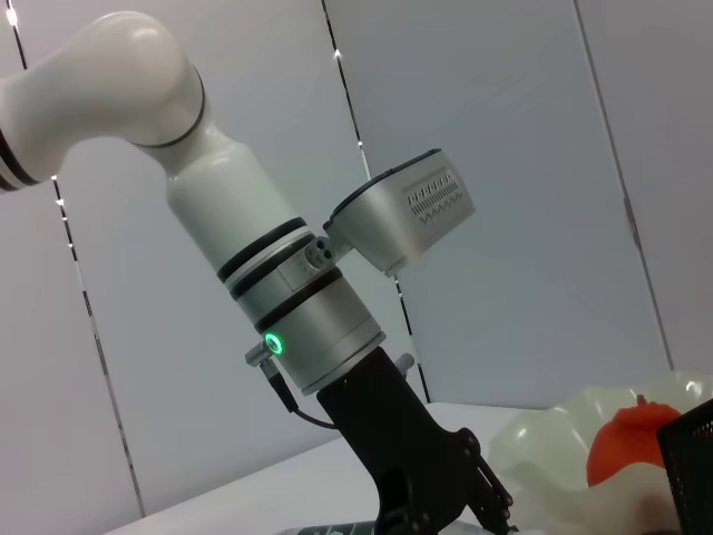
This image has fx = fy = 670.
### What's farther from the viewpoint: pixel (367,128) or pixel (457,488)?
Pixel (367,128)

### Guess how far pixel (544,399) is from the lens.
0.79 m

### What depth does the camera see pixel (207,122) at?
0.40 m

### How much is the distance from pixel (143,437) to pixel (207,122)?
0.54 m

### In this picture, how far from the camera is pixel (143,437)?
0.82 m

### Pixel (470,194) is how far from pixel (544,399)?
0.26 m

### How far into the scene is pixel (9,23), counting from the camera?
0.80 m

